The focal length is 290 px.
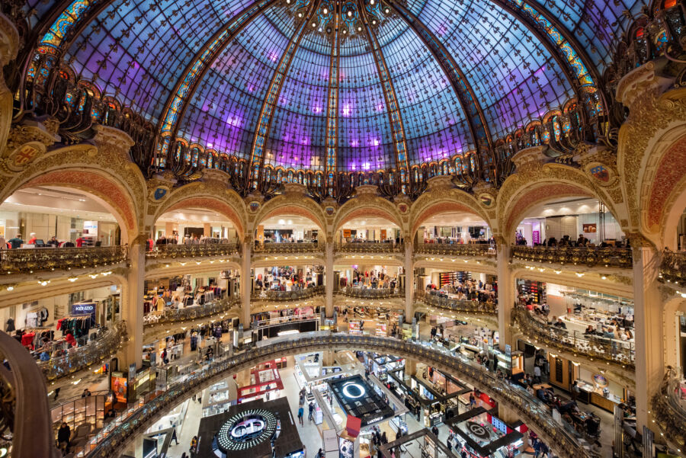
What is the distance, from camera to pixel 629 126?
39.0 ft

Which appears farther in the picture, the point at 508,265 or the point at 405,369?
the point at 405,369

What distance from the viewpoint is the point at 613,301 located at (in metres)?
19.8

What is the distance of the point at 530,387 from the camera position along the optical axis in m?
18.7

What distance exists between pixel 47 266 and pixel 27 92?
24.3 feet

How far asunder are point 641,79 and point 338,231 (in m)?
24.6

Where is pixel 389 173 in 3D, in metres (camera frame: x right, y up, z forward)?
(4.53, 5.46, 28.75)

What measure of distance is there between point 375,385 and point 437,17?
2700 cm

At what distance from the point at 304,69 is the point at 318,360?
2748 cm

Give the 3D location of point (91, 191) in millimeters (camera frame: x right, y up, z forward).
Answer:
(-14610, 2173, 17031)

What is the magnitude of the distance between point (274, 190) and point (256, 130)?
5.53 meters

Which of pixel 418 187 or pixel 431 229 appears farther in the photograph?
pixel 431 229

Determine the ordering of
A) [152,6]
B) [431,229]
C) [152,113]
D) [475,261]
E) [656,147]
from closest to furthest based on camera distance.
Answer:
[656,147] < [152,6] < [152,113] < [475,261] < [431,229]

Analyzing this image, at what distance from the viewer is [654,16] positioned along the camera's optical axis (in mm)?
10266

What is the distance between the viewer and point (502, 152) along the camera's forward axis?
21.4 meters

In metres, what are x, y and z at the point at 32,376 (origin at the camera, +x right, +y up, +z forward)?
(-3.43, -1.62, 3.23)

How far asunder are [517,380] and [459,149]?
18.0 metres

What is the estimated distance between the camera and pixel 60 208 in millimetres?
17672

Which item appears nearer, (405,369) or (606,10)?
(606,10)

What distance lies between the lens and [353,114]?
1094 inches

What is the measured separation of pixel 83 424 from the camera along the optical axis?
47.3ft

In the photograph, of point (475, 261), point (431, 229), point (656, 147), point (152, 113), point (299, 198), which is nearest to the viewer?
point (656, 147)

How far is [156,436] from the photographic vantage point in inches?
691
